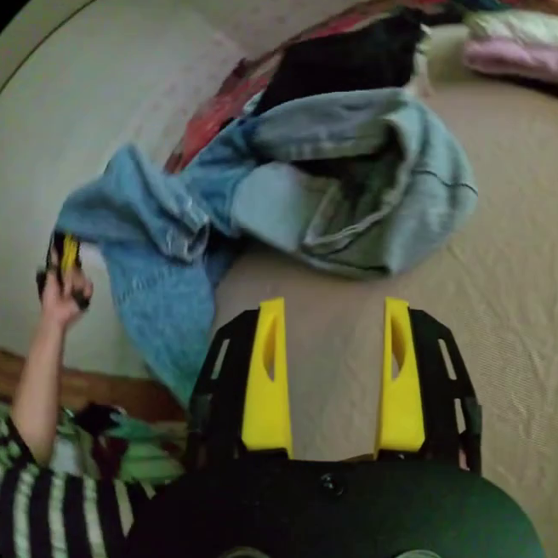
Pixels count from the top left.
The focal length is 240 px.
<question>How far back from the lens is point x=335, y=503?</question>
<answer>1.4 inches</answer>
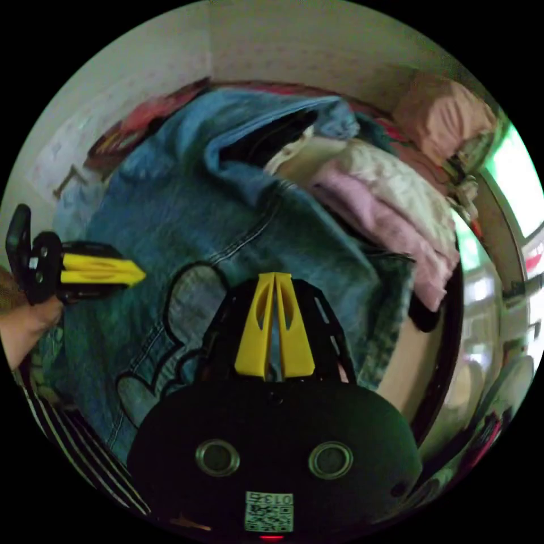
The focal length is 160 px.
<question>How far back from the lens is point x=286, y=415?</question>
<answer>1.6 inches</answer>
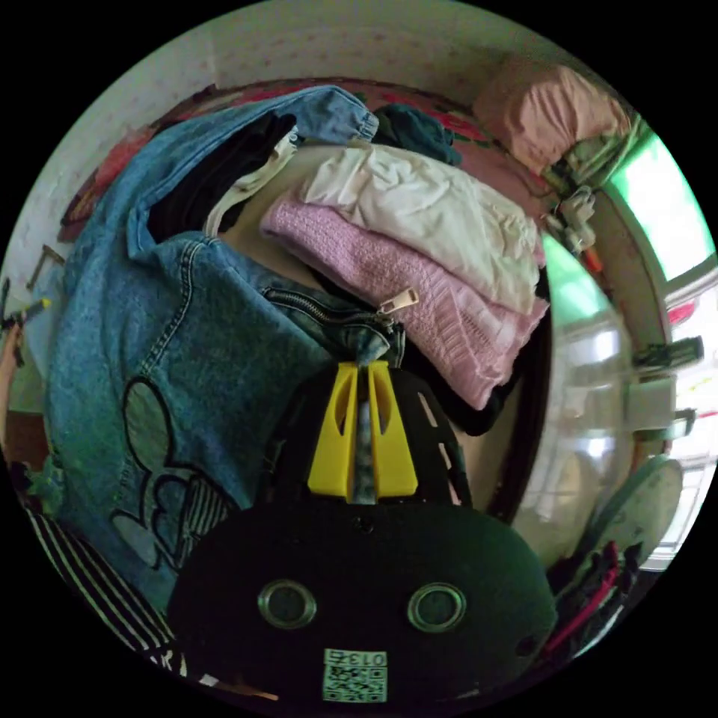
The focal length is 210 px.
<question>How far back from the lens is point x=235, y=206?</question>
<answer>9.1 inches</answer>
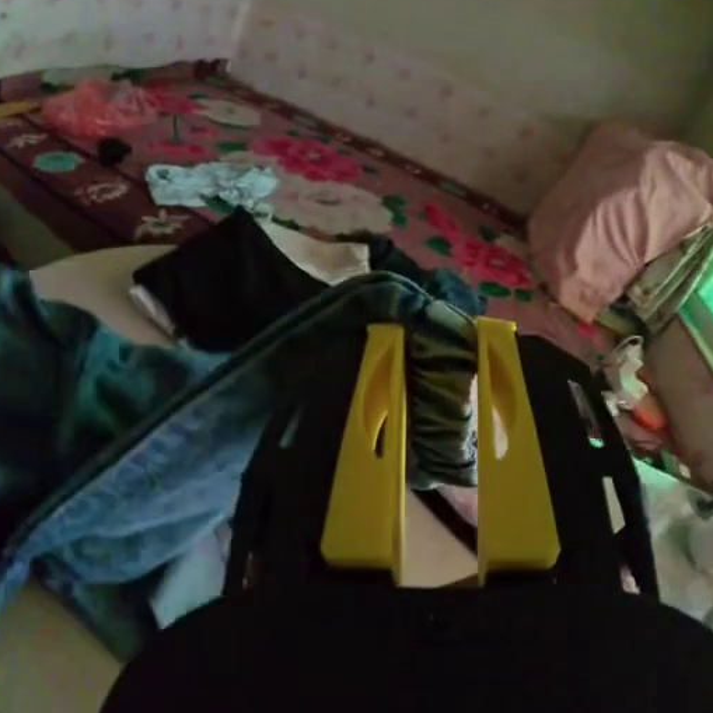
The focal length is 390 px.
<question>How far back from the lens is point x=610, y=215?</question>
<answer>54.9 inches</answer>
